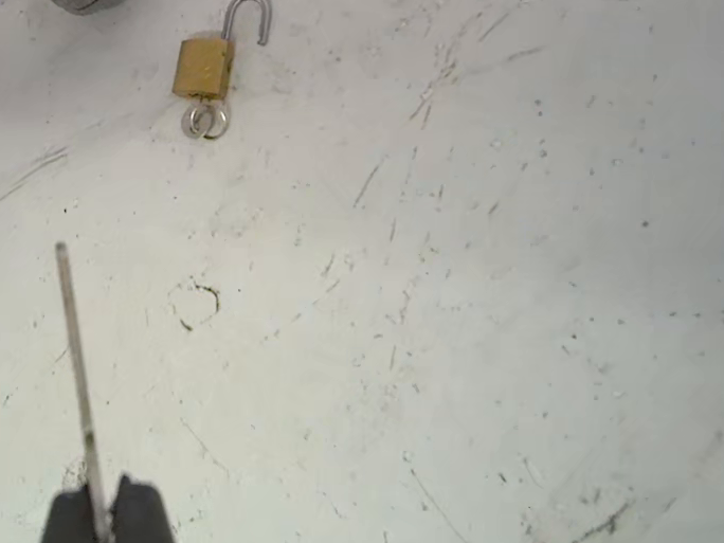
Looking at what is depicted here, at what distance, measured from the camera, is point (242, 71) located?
0.313 metres

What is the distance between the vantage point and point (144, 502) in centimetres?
9.2

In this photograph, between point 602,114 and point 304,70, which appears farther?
point 304,70

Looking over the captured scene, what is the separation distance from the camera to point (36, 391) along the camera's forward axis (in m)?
0.323

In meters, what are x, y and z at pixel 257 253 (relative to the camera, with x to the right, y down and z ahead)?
(-0.041, -0.006, 0.299)

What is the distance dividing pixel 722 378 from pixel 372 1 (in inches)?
6.28

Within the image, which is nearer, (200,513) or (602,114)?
(602,114)

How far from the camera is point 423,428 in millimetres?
273

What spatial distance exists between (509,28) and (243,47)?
0.106m

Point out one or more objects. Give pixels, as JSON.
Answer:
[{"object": "key", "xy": [76, 361]}]

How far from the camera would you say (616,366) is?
0.260 meters

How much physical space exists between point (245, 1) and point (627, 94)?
150 millimetres

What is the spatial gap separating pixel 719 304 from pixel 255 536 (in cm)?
16.1

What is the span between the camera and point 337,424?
0.922 feet

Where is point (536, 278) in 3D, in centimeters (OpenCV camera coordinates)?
(5.1, 0.0, 26.9)

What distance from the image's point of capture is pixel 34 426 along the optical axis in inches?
12.63

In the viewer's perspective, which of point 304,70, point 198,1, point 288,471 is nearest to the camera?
point 288,471

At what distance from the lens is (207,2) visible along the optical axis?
1.067 ft
